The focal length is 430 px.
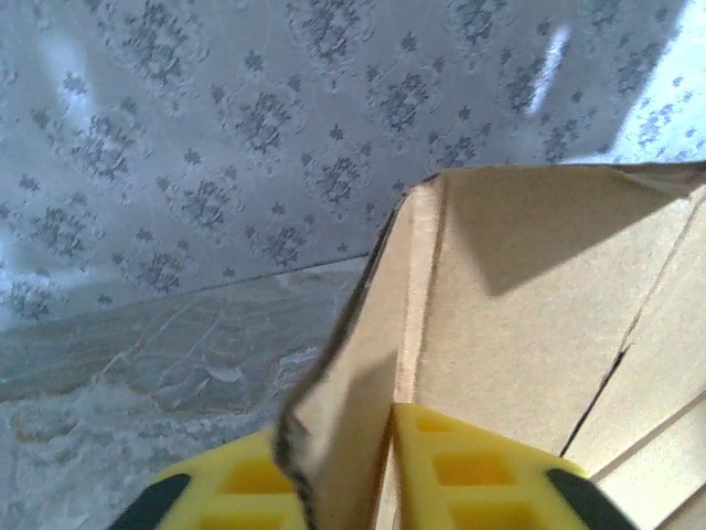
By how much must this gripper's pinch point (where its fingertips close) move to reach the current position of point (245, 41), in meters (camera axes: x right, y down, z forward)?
(-0.078, -0.186, 0.198)

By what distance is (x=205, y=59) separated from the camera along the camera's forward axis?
0.29 meters

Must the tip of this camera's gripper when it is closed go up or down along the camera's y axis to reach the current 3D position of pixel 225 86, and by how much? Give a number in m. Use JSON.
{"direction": "up", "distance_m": 0.162}

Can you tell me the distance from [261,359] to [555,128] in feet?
1.16

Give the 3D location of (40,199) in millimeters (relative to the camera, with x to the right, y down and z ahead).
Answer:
(-240, -50, 323)

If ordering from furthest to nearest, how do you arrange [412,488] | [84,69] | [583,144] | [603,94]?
[583,144]
[603,94]
[84,69]
[412,488]

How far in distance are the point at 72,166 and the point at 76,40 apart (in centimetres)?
9.0

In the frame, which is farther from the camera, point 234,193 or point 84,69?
point 234,193

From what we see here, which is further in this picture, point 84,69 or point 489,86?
point 489,86

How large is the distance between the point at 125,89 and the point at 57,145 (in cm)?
6.5

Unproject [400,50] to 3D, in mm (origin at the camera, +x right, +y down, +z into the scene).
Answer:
(32, -163, 325)

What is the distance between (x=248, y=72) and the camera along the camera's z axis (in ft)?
1.00

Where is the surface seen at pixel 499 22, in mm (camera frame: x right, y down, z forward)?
(109, -188, 332)

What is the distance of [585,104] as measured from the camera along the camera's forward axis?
1.352 ft

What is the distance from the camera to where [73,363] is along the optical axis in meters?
0.37

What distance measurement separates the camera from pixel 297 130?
0.35m

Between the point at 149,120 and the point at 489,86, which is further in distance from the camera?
the point at 489,86

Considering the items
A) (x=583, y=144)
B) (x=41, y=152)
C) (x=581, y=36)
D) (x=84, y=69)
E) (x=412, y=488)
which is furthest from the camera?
(x=583, y=144)

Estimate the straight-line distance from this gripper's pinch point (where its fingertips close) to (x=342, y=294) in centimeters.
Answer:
33.2

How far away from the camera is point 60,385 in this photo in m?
0.36

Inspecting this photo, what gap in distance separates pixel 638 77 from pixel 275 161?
352 millimetres

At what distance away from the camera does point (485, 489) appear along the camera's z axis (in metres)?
0.06

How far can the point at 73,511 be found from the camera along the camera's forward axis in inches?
11.49

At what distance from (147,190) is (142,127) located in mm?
53

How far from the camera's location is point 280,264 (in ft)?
1.44

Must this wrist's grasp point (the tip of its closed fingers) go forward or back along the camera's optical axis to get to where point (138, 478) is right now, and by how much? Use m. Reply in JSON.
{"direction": "forward", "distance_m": 0.213}

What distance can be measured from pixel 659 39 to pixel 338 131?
304 mm
